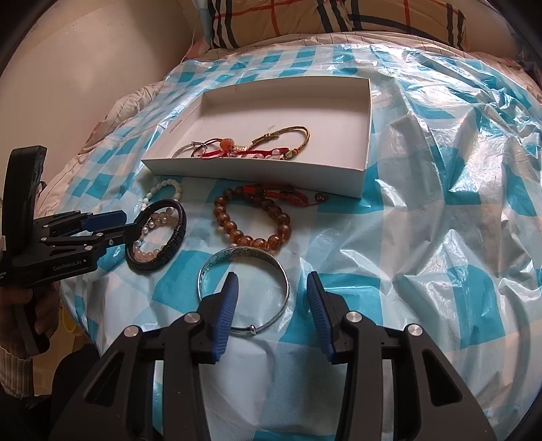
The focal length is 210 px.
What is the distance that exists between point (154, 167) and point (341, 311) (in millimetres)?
286

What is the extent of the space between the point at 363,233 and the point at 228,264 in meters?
0.104

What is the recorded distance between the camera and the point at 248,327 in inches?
4.32

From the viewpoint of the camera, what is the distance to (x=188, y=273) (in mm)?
153

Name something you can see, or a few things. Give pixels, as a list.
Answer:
- amber bead bracelet (236, 233)
- wide silver bangle (244, 254)

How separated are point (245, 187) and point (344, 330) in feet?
0.492

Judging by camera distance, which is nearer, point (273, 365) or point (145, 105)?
point (273, 365)

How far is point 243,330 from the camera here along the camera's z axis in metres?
0.109

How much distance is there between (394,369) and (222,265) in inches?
5.15

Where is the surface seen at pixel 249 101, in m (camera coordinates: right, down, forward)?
(-0.037, -0.207, 0.299)

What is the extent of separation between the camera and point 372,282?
11.9 centimetres

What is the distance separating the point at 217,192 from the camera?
210mm

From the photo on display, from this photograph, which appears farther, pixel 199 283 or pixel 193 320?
pixel 199 283

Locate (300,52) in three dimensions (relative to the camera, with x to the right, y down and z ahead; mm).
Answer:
(88, -545, 476)

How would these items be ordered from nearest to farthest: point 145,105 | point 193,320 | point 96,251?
point 193,320 → point 96,251 → point 145,105

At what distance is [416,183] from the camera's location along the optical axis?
0.137m

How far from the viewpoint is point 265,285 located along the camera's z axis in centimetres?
13.2

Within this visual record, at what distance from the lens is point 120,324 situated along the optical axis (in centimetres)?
11.4
